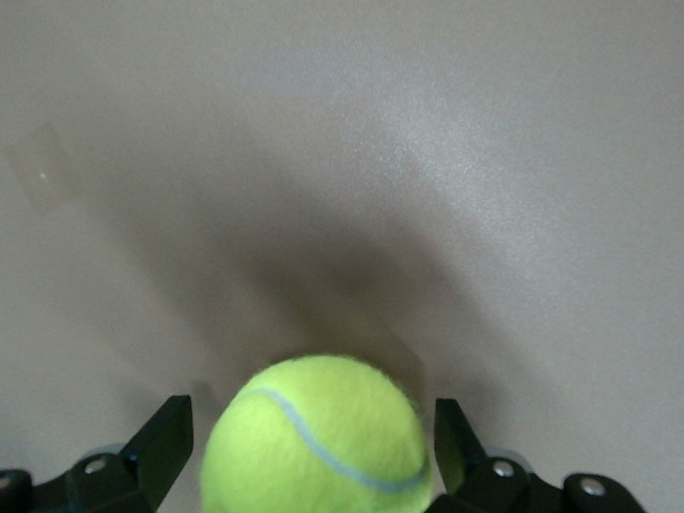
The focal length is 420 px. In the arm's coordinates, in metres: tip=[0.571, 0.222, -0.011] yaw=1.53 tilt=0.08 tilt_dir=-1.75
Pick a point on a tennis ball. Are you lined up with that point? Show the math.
Tennis ball: at (319, 435)
Going straight down, the gripper lands at: (317, 408)
Offset right in the picture ≈ 0.007 m
Offset up in the picture ≈ 0.014 m, ignoring height (the point only appears below the landing spot because of the viewpoint)
Picture right, in the arm's axes = (cos(yaw), sin(yaw)) = (cos(1.53), sin(1.53)) = (0.041, 0.999)
Picture up, in the arm's axes = (-sin(yaw), cos(yaw)) = (-0.999, 0.041)
Move = offset right × picture right + offset up × picture up = 0.007 × (0.041, 0.999) + 0.014 × (-0.999, 0.041) = (-0.014, 0.008) m
New position = tip + move = (0.571, 0.222) + (-0.014, 0.008) = (0.557, 0.230) m
Length of the move = √((-0.014)² + 0.008²) = 0.016 m
Lined up (within 0.02 m)? 0.016 < 0.02, so yes
